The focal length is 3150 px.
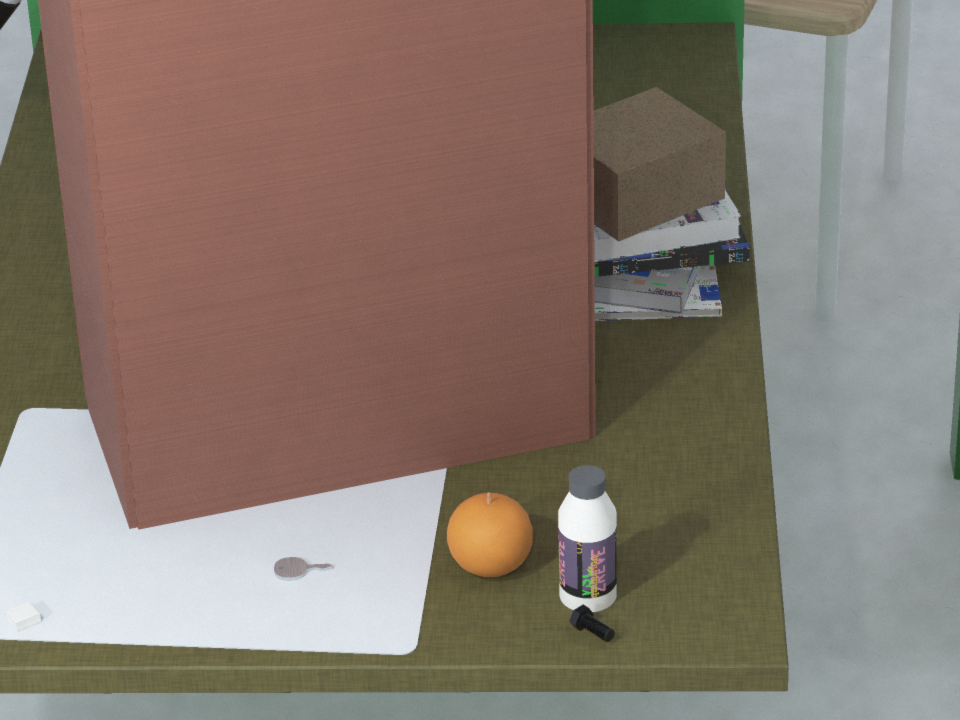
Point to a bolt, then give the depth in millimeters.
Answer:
[590, 623], 2597 millimeters

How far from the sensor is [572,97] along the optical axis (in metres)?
2.627

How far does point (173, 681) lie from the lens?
2.594 metres

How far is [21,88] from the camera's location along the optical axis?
479.1 centimetres

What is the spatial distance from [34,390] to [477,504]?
0.501 metres

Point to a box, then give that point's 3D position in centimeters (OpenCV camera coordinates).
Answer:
[653,163], at (16.3, -18.4, 295.3)

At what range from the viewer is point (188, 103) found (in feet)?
8.279

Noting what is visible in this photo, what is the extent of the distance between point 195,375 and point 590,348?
1.171ft

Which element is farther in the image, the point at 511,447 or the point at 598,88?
the point at 598,88

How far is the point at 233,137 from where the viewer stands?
8.375ft

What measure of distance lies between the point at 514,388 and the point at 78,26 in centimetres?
54.6

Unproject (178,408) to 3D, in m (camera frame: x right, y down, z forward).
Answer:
(-0.257, 0.041, 2.681)

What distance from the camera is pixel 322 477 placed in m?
2.766

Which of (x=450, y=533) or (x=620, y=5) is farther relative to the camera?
(x=620, y=5)

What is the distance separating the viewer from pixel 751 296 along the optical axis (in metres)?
3.018

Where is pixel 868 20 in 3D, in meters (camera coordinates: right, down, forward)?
(0.604, -0.528, 4.898)

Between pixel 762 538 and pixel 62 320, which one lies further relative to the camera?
pixel 62 320

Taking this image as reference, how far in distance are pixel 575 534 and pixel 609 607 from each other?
0.085 m

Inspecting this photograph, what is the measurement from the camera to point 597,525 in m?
2.582
